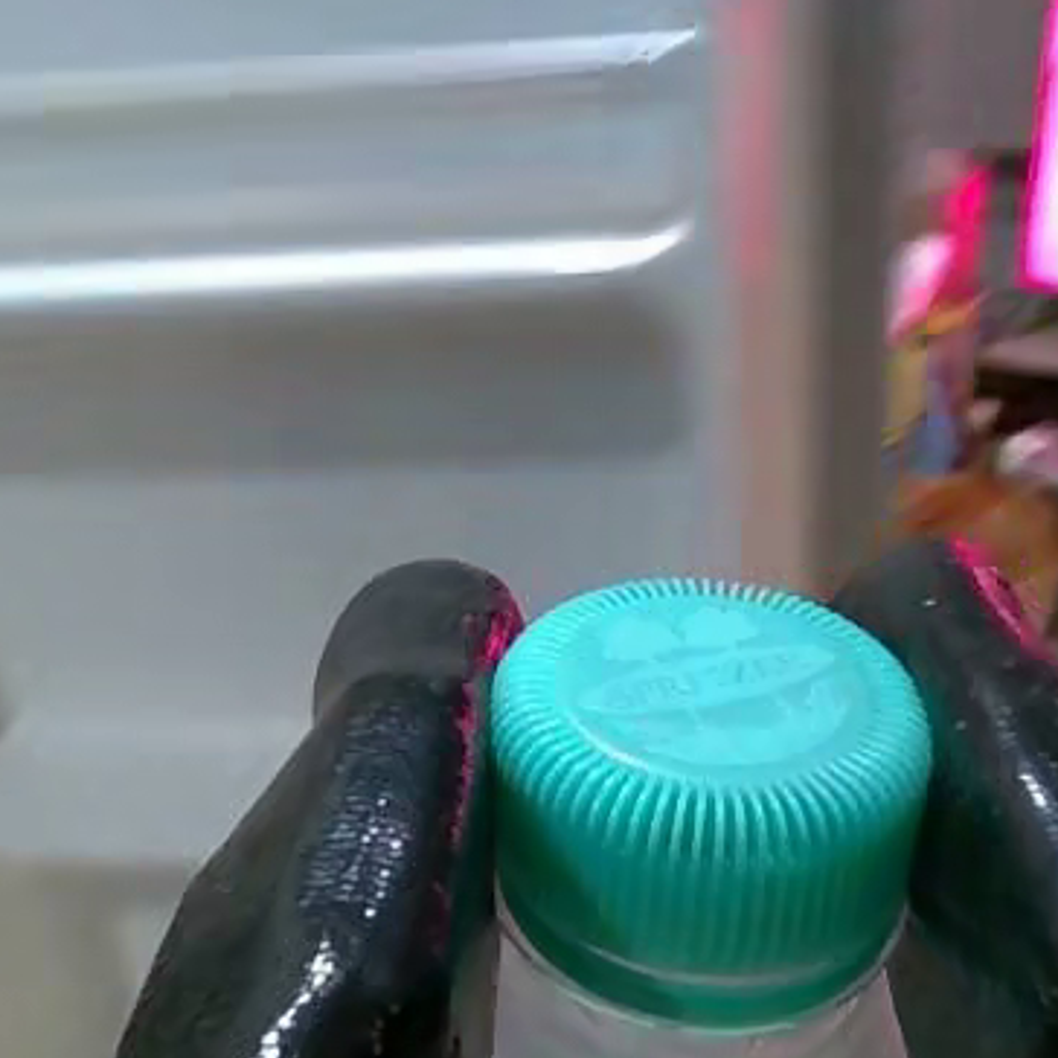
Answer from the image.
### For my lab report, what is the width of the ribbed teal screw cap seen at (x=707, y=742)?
26 mm.

